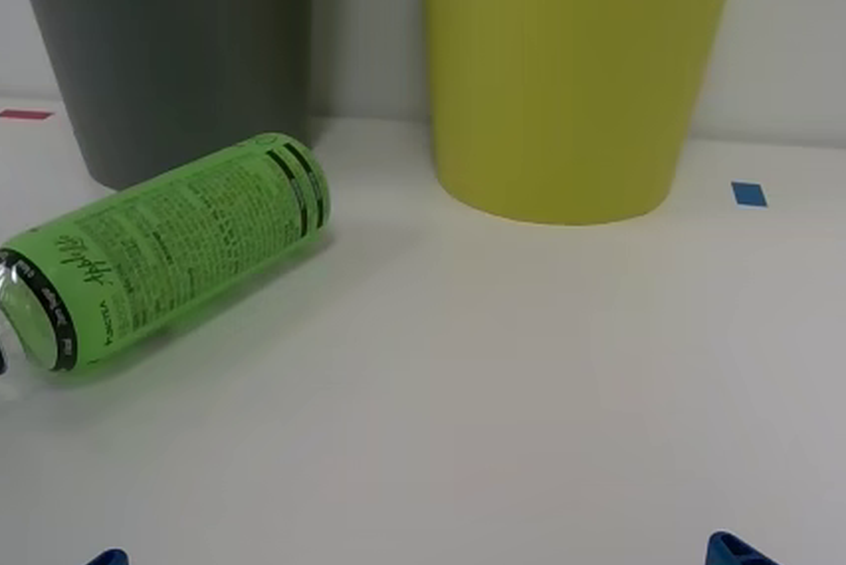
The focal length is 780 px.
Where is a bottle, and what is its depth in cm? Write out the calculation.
Pixel: (115, 272)
Edge pixels: (101, 201), (154, 330)
Apparent size = √((154 − 101)² + (330 − 201)²) = 139 px
Real size ≈ 5.9 cm
Distance = focal length × real size ÷ apparent size = 780 × 5.9 ÷ 139 = 33.1 cm
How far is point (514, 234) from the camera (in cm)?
45.7
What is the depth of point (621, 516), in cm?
27.3
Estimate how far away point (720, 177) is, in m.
0.530
